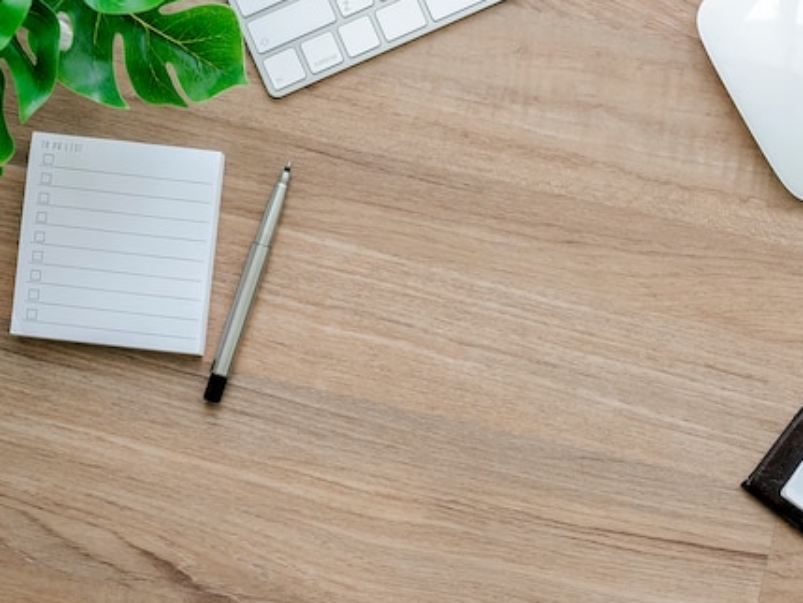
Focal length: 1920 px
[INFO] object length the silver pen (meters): 0.12
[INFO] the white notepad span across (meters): 0.09
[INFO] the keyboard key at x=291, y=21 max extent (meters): 0.04
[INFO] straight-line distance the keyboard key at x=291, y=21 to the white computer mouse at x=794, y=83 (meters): 0.24
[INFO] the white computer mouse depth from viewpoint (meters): 0.89
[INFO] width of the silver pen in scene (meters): 0.01
